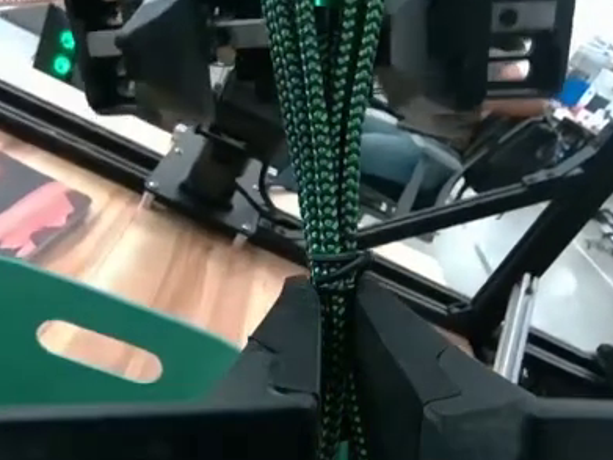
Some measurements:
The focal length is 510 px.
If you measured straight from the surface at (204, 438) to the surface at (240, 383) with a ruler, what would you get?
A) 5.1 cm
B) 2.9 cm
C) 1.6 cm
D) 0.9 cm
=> B)
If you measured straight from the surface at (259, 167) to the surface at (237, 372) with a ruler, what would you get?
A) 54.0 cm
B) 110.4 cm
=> A)
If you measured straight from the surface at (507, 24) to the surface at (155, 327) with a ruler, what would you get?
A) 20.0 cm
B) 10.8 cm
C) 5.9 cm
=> A)
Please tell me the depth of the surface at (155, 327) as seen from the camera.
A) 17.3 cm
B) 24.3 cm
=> B)
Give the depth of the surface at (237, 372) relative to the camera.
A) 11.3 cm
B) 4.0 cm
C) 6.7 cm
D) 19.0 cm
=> C)
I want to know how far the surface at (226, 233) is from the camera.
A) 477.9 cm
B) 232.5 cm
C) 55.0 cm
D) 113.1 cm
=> C)
